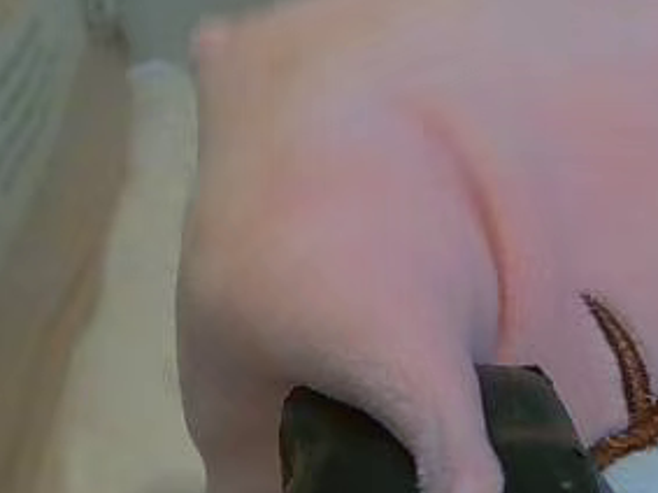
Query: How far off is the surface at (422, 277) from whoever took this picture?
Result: About 0.089 metres.
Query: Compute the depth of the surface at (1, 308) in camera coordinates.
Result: About 0.508 metres.
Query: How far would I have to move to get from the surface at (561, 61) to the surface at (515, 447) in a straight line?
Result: About 0.083 metres.
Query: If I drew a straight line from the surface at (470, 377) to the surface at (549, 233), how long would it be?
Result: About 0.045 metres.
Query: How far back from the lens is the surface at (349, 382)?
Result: About 0.076 metres.
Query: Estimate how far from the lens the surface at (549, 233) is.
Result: About 0.117 metres.
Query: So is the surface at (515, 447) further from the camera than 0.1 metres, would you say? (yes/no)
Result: No.
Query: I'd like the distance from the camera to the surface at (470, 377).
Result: About 0.076 metres.
